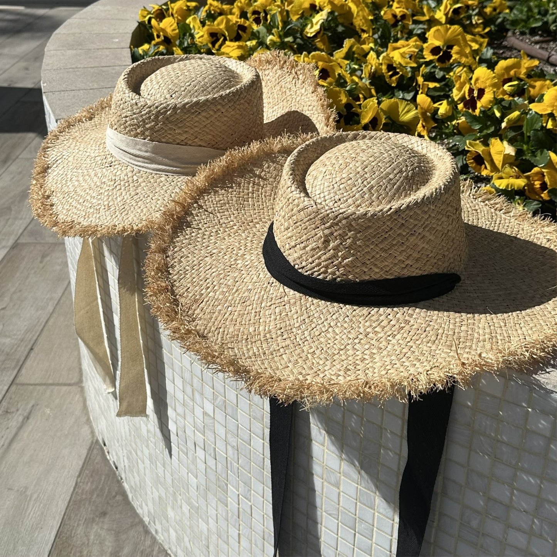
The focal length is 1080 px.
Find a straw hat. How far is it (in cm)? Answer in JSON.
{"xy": [162, 132], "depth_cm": 123.6}
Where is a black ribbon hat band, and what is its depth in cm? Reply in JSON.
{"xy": [360, 288], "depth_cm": 105.0}
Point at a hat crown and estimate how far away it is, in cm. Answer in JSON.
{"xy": [370, 208], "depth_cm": 102.9}
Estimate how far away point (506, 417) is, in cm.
103.1
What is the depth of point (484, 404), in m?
1.038
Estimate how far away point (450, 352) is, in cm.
99.3
